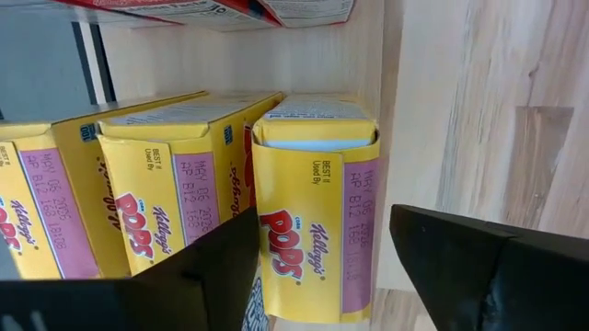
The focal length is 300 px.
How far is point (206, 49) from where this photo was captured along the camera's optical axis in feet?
0.67

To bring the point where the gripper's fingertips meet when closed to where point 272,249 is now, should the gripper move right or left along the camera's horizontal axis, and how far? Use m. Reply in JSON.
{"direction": "left", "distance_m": 0.018}

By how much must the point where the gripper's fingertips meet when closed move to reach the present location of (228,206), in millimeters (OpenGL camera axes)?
(-36, 5, -2)

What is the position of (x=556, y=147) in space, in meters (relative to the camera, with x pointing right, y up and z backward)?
(0.203, 0.016, -0.231)

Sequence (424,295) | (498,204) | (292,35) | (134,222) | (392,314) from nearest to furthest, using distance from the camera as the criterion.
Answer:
(424,295)
(134,222)
(292,35)
(498,204)
(392,314)

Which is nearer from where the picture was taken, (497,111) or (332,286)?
(332,286)

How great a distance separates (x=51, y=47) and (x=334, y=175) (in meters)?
0.29

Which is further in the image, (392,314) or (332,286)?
(392,314)

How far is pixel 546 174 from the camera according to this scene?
9.38 inches

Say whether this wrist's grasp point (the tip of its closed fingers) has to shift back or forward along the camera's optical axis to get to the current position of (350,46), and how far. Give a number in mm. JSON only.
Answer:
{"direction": "forward", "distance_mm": 81}

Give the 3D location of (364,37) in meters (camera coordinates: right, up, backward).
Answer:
(0.043, 0.083, -0.188)

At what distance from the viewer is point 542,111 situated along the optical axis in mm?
224

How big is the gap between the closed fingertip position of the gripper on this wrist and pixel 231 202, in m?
0.04

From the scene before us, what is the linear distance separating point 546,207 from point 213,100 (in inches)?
10.91

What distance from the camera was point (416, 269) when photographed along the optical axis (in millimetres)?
88

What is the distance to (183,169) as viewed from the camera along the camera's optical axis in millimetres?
96

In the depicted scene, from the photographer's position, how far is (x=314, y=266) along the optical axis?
99 mm

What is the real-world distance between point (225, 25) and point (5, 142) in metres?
0.12

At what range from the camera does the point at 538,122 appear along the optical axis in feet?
0.74

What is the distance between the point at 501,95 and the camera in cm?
22.5

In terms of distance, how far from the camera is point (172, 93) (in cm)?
21.8

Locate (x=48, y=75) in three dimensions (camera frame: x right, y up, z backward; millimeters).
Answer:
(-220, 82, -260)

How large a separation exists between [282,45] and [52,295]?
0.19 metres

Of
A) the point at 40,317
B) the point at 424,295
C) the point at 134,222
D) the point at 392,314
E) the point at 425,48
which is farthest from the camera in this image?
the point at 392,314

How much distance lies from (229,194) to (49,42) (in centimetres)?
25.7

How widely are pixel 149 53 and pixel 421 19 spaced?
0.648 ft

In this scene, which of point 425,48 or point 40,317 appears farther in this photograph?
point 425,48
